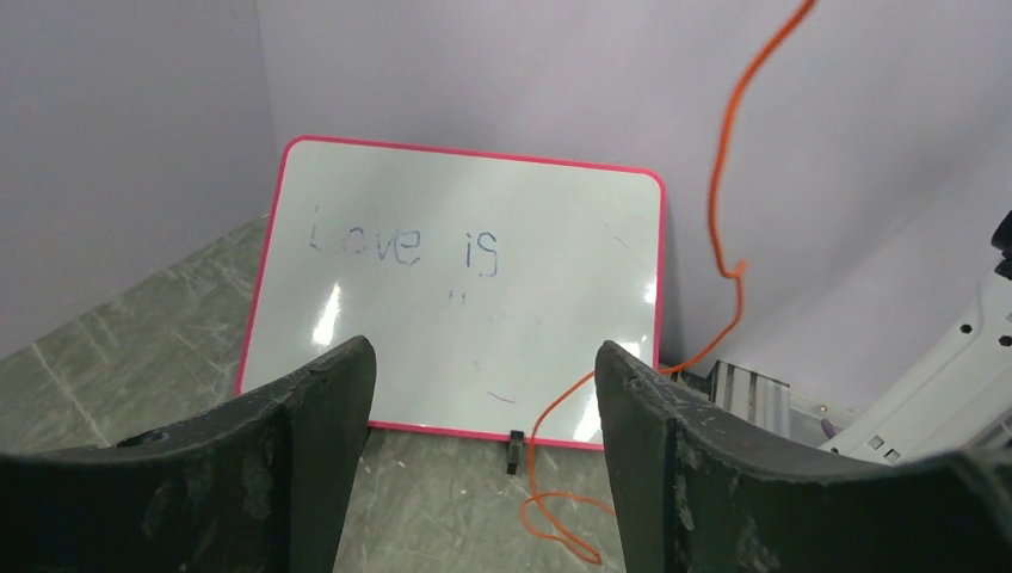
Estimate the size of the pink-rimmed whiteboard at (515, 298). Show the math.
Actual size ≈ 41.6 cm
Edge pixels: (259, 272), (659, 313)
Size in the image = √((659 − 259)² + (313 − 272)²) = 402 px
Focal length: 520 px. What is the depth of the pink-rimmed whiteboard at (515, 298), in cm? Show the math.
Depth = focal length × actual size ÷ size in the image = 520 × 41.6 ÷ 402 = 53.8 cm
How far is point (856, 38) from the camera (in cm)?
45.3
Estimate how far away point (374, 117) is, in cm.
68.7
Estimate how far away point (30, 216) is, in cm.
51.1
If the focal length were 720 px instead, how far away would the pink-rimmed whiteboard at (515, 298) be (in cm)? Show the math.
Depth = focal length × actual size ÷ size in the image = 720 × 41.6 ÷ 402 = 74.5 cm
